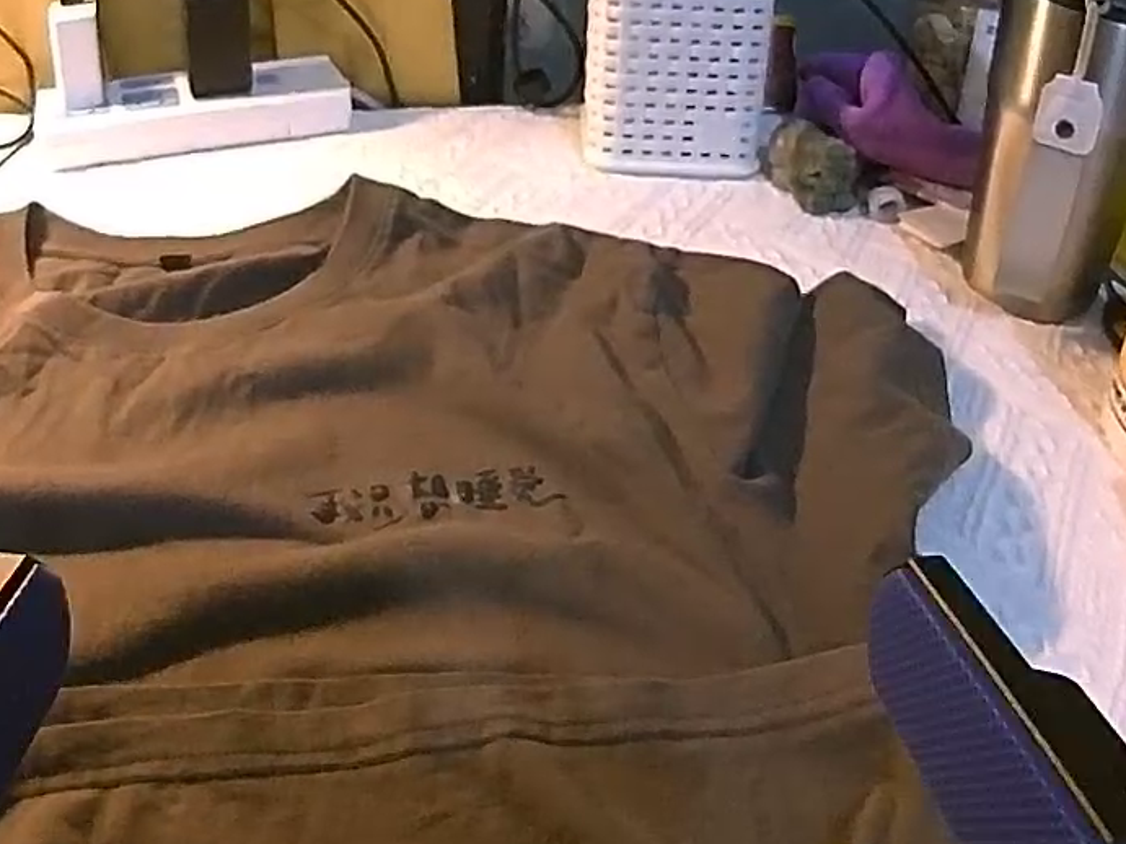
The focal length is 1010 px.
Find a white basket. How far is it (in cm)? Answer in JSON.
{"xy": [681, 69], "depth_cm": 50.8}
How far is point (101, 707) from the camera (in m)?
0.242
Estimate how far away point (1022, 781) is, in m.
0.069
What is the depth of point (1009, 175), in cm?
38.7
